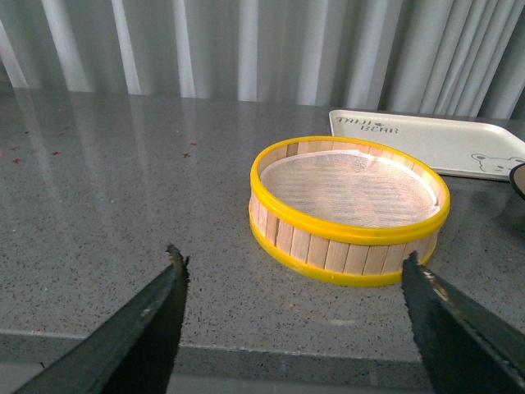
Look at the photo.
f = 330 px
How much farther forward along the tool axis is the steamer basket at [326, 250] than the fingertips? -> 6.2 in more.
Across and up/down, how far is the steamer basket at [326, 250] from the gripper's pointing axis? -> It's 2.0 in to the right and 4.6 in down.
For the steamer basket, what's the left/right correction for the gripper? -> Best guess: 2.0 in to the right.
